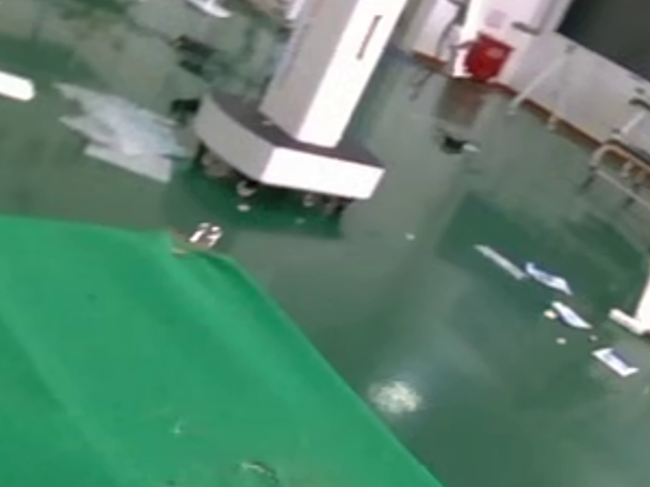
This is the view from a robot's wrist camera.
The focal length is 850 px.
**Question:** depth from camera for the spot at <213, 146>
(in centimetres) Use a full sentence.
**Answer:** The camera sees the spot at <213, 146> at a depth of 307.4 cm.

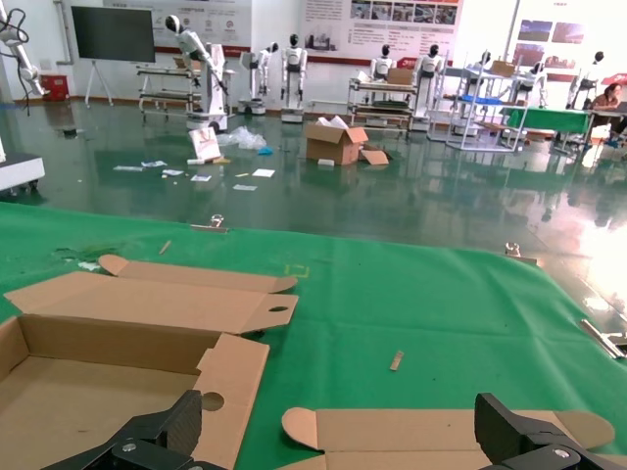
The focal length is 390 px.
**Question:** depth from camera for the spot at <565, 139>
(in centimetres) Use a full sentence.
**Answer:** The camera sees the spot at <565, 139> at a depth of 527.7 cm.

